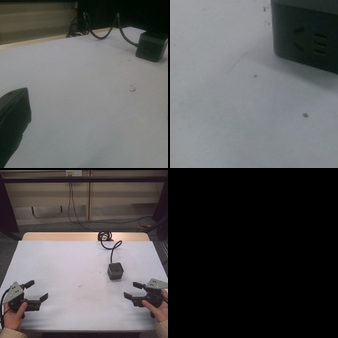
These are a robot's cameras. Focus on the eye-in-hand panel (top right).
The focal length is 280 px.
### Compute the depth of the cube at (328, 8) in camera coordinates.
[A] 47.8 inches [B] 24.3 inches [C] 12.3 inches [D] 6.3 inches
[D]

### What's the spatial distance between point (261, 27) and point (170, 100)?
[A] 0.6 inches [B] 1.2 inches [C] 2.1 inches [D] 3.8 inches
[D]

### which is nearer, point (170, 100) or point (261, 147)
[A] point (261, 147) [B] point (170, 100)
[A]

### What is the depth value of point (261, 27)?
[A] 9.2 inches [B] 5.5 inches [C] 15.4 inches
[A]

### How far off is point (263, 18) from whoever took this picture?
[A] 15.6 inches [B] 9.6 inches
[B]

### Tell me the distance between the camera and point (215, 118).
[A] 6.8 inches [B] 9.6 inches
[A]

